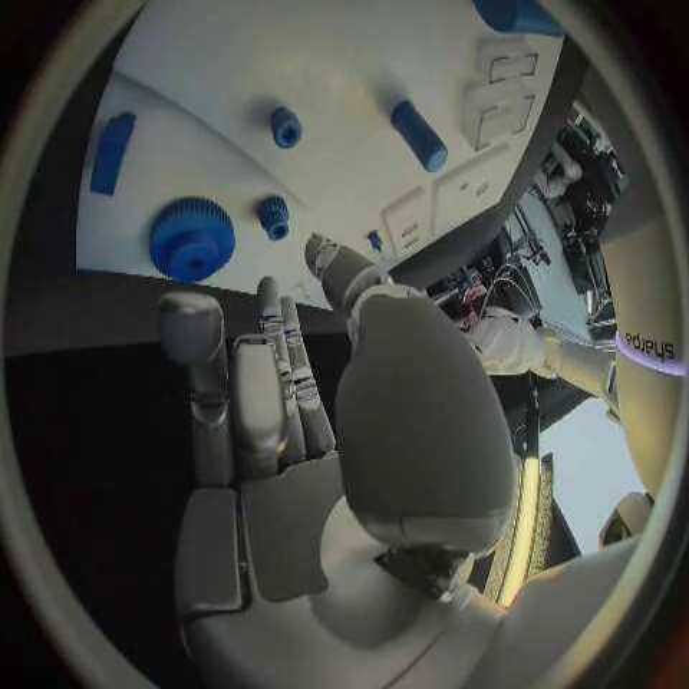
Input: the depth at the blue gear at (190, 237) (cm)? Roughly is fine.
Output: ~9 centimetres
Input: the depth at the small gear at (273, 214) (cm)? Roughly is fine.
Output: ~12 centimetres
Input: the depth at the surface at (226, 216) (cm)? Roughly is fine.
Output: ~11 centimetres
Input: the depth at the surface at (411, 190) (cm)? Roughly is fine.
Output: ~17 centimetres
